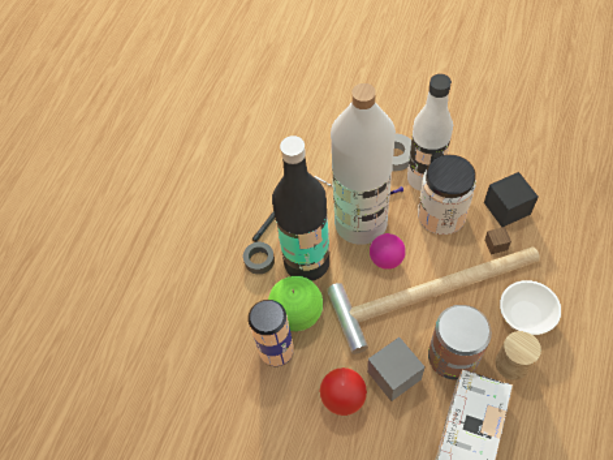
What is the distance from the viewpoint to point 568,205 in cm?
110.2

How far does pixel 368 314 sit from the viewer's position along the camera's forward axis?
100.0cm

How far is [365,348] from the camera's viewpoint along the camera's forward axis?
98.2cm

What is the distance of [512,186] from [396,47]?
0.41 m

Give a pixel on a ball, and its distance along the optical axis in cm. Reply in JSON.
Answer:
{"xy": [387, 250], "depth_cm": 101.7}

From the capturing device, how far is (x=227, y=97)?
4.171 ft

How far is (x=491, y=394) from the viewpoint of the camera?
0.88 metres

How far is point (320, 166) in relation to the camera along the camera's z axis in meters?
1.17

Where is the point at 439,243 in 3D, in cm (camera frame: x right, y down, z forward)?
(21.6, 2.1, 108.0)

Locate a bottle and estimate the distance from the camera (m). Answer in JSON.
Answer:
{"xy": [362, 167], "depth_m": 0.906}

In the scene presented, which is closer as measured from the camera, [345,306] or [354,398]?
[354,398]

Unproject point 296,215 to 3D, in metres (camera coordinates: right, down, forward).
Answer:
(-0.014, -0.019, 0.894)

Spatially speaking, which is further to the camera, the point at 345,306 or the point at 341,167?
the point at 345,306

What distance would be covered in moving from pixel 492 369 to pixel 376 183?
12.68 inches

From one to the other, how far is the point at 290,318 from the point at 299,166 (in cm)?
24.4

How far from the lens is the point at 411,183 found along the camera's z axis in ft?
3.71

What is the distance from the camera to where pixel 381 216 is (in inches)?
40.89

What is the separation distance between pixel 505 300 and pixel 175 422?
52.7 centimetres

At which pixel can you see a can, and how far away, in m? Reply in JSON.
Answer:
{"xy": [458, 340], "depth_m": 0.877}
